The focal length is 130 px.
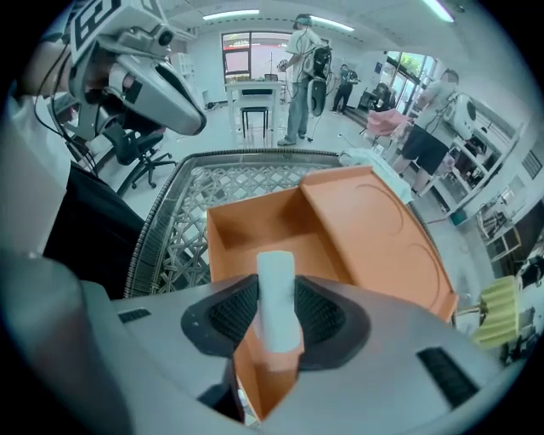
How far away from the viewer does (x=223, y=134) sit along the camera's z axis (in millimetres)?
1857

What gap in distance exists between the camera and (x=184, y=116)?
0.08 m

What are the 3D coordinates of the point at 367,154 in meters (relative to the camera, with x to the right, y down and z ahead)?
(0.213, -0.135, 0.244)

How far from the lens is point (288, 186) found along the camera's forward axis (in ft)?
0.87

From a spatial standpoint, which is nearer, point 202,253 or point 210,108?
point 202,253

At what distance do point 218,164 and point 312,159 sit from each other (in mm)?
249

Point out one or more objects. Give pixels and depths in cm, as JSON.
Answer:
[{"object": "white oblong block", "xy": [275, 289], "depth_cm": 9.6}, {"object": "open orange cardboard box", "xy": [255, 224], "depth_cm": 17.5}]

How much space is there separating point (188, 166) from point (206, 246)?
238 mm

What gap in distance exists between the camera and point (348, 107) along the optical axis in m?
3.47

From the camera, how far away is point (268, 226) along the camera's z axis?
0.18m

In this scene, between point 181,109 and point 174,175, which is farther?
point 174,175

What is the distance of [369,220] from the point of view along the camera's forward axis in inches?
5.17

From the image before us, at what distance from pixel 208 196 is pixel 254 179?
4.09 inches

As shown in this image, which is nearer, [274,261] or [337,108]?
[274,261]

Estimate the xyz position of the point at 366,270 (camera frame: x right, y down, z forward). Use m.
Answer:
(0.086, 0.055, 0.099)

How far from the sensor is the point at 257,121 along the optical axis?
2.16 meters

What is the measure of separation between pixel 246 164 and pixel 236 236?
19.8 cm

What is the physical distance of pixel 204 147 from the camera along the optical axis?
1.62 meters
